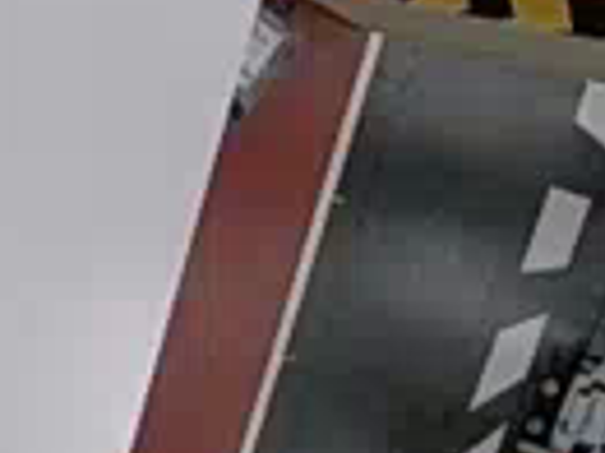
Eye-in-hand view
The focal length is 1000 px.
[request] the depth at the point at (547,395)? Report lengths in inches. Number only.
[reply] 369.6
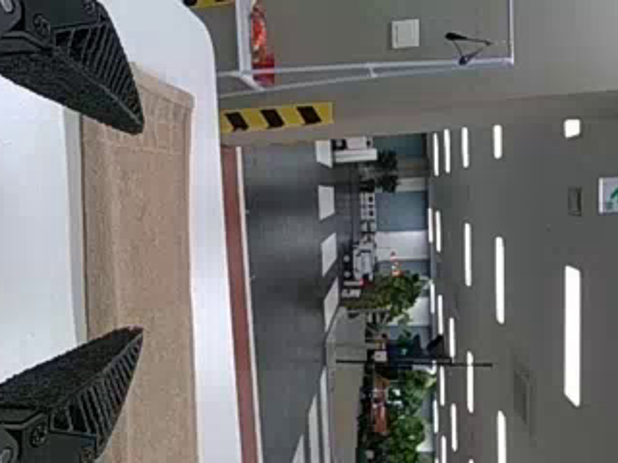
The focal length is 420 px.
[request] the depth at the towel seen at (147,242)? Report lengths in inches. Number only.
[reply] 15.7
